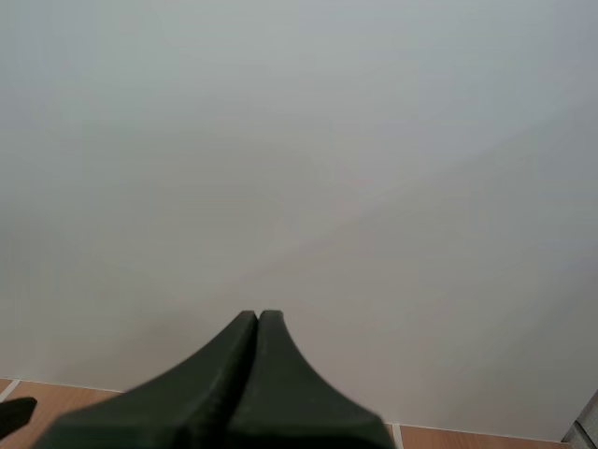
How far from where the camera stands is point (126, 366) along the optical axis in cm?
55.1

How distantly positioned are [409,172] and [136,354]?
462 mm

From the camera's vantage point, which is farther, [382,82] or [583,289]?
[583,289]

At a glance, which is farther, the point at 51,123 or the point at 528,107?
the point at 51,123

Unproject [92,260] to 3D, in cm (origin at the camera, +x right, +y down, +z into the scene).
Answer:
(-26.5, 4.1, 45.6)

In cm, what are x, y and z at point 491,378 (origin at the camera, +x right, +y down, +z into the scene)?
(26.7, 21.1, 50.5)

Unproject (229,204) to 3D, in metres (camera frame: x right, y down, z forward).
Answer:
(-0.080, -0.026, 0.402)

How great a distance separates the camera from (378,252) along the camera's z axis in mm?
417

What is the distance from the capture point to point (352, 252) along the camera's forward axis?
42.0cm

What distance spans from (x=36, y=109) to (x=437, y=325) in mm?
520

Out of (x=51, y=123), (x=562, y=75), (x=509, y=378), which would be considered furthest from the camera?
(x=509, y=378)

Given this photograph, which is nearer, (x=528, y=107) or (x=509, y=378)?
(x=528, y=107)

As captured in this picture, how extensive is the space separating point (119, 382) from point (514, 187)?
618 millimetres

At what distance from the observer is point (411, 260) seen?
0.420 metres

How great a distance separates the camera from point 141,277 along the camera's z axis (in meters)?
0.463

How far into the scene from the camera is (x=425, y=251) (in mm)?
413

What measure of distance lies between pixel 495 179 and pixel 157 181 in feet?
1.169

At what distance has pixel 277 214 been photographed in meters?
0.404

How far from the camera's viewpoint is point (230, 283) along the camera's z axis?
45.7cm

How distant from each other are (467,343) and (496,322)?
1.90 inches

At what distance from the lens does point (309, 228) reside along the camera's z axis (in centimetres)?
40.9

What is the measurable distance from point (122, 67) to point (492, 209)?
15.64 inches

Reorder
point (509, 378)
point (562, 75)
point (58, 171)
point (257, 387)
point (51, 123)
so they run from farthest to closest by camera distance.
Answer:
point (509, 378) → point (58, 171) → point (51, 123) → point (562, 75) → point (257, 387)
